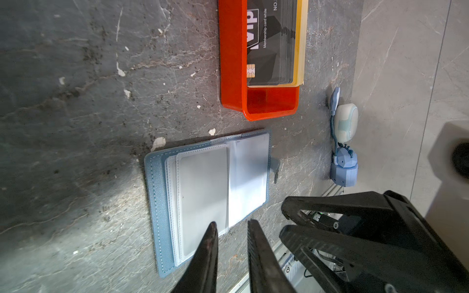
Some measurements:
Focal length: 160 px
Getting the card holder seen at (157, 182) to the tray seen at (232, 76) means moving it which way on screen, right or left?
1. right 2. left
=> 1
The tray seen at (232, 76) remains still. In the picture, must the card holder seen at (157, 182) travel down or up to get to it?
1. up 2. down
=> 1
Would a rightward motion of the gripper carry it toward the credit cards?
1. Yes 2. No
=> 1
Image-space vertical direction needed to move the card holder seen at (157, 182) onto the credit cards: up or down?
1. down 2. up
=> 2
